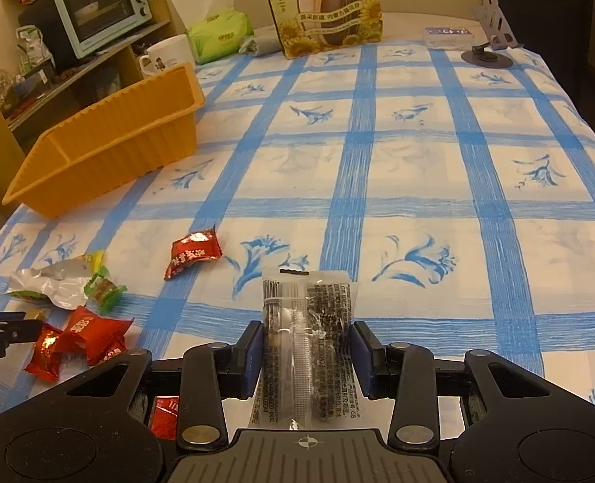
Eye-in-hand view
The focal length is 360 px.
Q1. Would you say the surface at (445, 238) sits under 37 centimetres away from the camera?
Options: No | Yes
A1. Yes

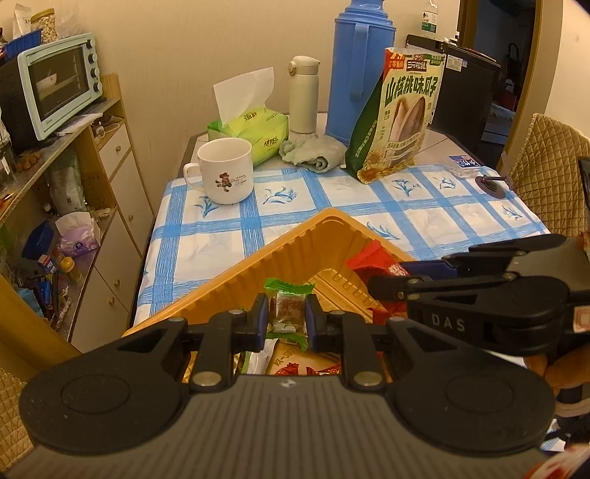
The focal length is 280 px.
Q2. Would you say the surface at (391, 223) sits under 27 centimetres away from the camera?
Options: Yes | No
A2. No

